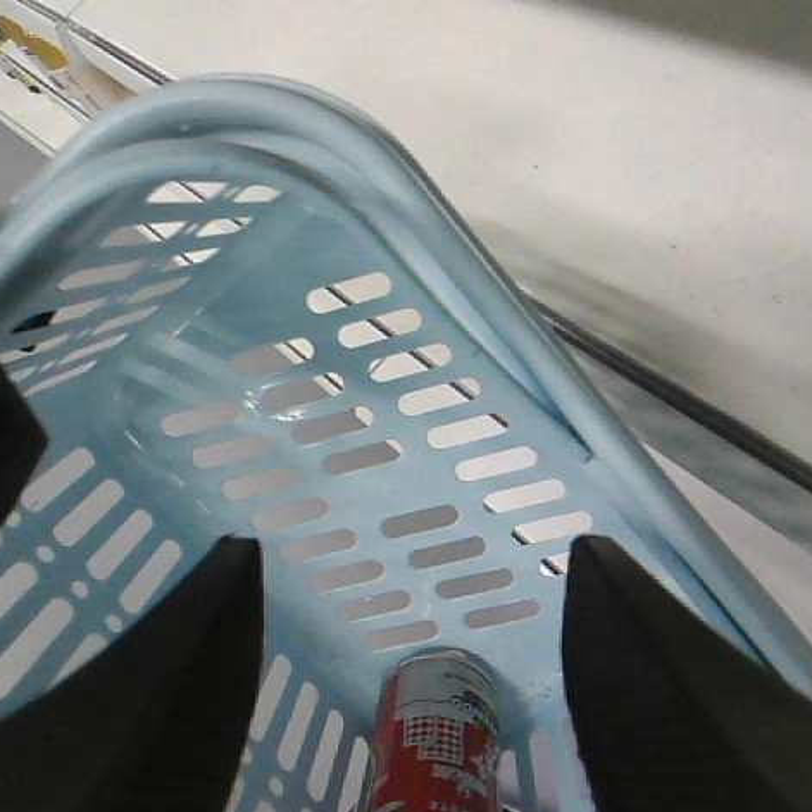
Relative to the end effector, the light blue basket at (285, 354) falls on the left.
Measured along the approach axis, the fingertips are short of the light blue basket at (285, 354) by 18 cm.
